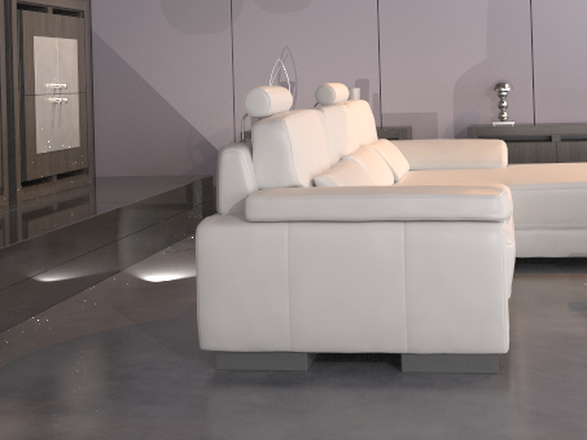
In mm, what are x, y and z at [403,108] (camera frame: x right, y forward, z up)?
(730, 7562, 740)

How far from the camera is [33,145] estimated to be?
5.94m

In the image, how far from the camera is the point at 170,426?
3030mm

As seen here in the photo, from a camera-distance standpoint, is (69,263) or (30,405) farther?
(69,263)

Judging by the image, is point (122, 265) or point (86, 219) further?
point (122, 265)

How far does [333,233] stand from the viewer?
3.44 m

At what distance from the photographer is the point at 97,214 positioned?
520 centimetres

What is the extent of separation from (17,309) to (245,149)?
4.00 feet

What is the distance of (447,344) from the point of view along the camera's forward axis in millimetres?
3423

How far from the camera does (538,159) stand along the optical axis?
7.03 metres

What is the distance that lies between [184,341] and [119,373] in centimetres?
44

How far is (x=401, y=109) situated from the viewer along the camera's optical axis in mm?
7564

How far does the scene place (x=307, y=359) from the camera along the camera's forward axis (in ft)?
11.6

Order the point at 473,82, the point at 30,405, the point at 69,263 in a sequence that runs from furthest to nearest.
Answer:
the point at 473,82
the point at 69,263
the point at 30,405

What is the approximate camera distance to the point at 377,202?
3.40 meters

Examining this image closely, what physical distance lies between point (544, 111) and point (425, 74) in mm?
809

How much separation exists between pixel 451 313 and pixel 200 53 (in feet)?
15.4

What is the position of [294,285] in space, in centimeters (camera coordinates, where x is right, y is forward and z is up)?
(0, 347, -19)

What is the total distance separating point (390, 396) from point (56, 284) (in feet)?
6.36

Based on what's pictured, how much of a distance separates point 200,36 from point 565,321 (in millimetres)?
4286

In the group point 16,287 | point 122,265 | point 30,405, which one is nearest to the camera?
point 30,405

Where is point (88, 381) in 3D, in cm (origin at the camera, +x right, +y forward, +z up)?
(-61, 351, -47)
